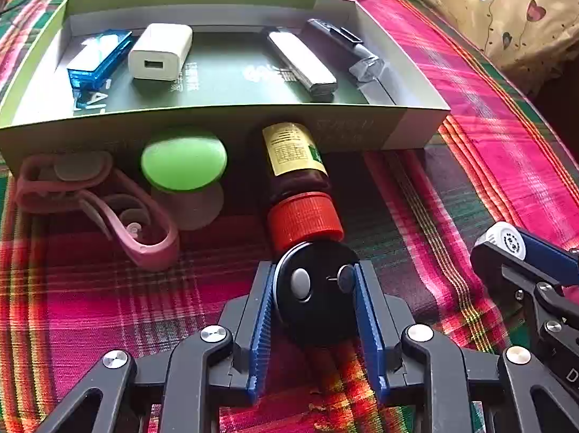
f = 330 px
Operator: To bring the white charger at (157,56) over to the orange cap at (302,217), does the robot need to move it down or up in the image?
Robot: down
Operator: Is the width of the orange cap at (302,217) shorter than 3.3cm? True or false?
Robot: True.
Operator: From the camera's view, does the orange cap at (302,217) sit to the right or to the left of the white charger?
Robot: right
